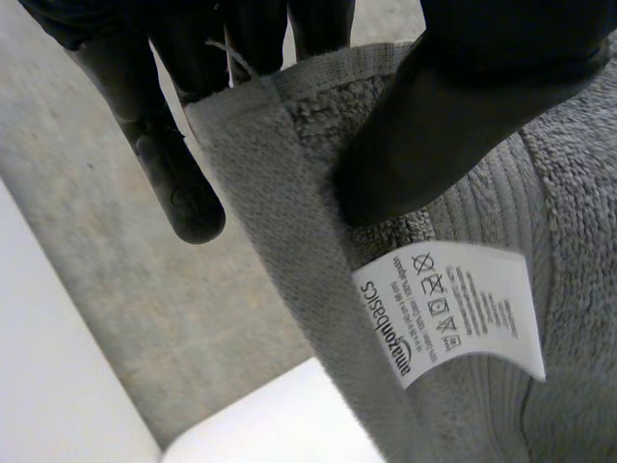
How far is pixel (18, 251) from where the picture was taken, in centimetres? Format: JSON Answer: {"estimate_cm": 54.4}
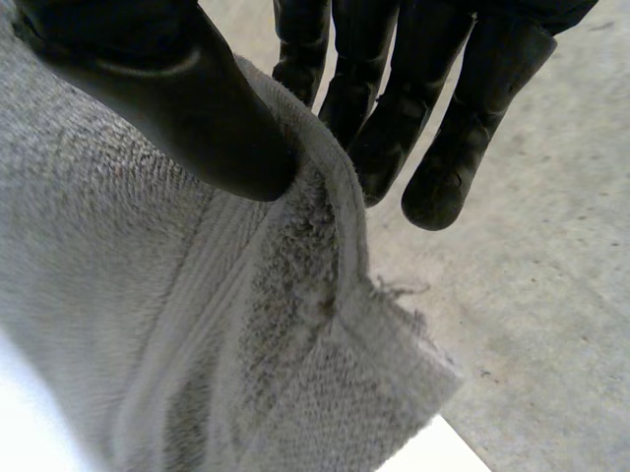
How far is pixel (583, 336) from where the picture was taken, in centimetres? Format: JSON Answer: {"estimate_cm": 53.3}
